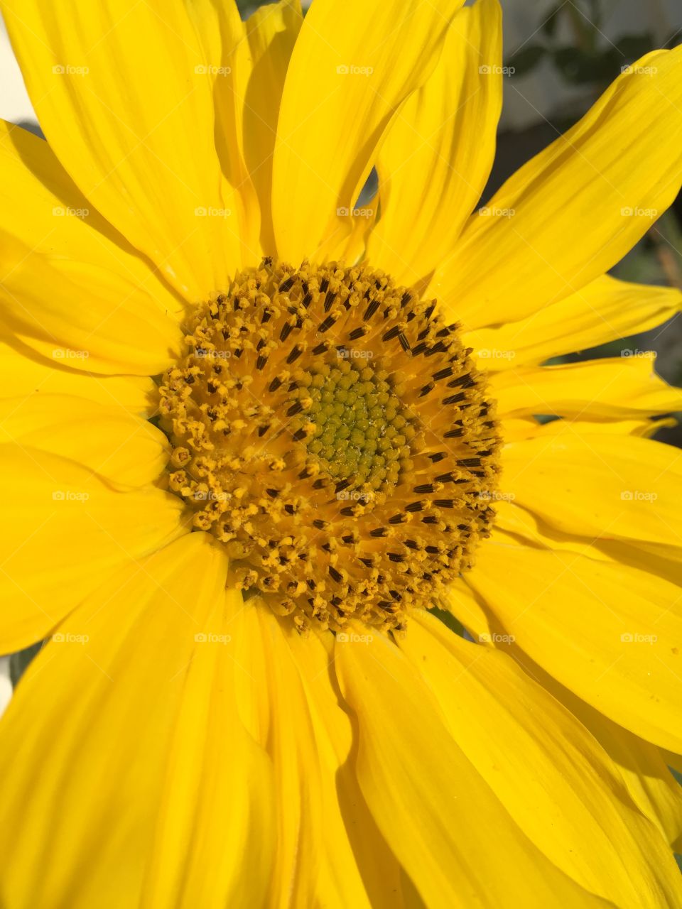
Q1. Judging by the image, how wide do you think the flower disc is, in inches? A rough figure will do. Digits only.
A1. 2

